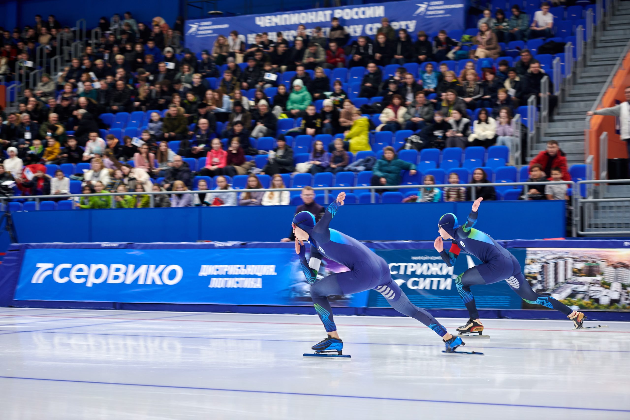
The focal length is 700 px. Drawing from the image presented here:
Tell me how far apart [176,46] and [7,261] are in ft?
35.7

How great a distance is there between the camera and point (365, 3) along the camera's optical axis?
2033 centimetres

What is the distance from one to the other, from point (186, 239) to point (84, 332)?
5324 millimetres

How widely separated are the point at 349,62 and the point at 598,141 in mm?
7285

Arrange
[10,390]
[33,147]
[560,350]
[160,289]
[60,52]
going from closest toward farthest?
[10,390] < [560,350] < [160,289] < [33,147] < [60,52]

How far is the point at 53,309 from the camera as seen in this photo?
12117 millimetres

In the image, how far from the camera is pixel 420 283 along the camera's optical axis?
34.3 feet

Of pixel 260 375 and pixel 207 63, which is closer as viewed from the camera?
pixel 260 375

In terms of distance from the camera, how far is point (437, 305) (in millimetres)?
10273

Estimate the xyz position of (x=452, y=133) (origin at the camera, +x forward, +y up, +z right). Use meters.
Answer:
(13.69, 1.51, 2.70)

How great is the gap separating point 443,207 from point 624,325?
145 inches

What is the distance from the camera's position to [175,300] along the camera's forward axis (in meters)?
11.5

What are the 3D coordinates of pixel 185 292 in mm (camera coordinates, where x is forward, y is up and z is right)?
(11438, -1349, -2126)

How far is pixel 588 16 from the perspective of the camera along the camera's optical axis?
16.0m

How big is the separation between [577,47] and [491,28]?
206cm

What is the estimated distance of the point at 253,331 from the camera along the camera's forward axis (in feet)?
28.1

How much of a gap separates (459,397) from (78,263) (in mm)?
9325

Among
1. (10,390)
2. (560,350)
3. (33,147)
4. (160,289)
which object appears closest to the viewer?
(10,390)

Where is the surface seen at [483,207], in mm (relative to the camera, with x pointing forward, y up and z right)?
(11656, 47, 2818)

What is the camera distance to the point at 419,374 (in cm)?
527

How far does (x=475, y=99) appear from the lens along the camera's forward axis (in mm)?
14398

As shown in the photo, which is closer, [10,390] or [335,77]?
[10,390]

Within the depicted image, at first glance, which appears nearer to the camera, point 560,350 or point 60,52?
point 560,350
